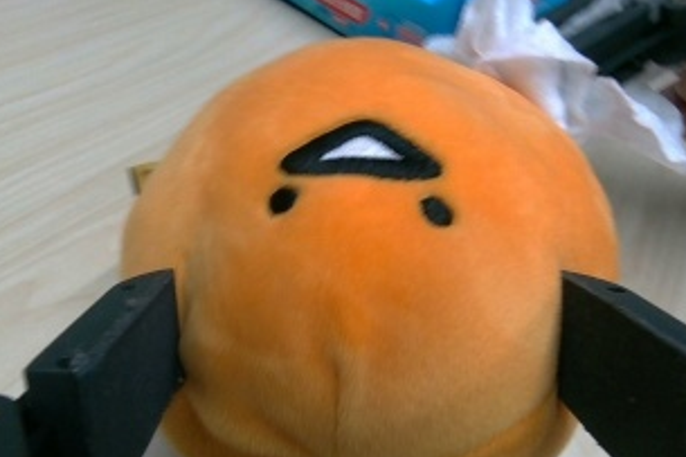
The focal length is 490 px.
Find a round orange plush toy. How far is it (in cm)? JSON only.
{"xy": [369, 208], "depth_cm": 9.1}
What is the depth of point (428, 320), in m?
0.085
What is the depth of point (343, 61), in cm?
10.5
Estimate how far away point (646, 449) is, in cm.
6.9
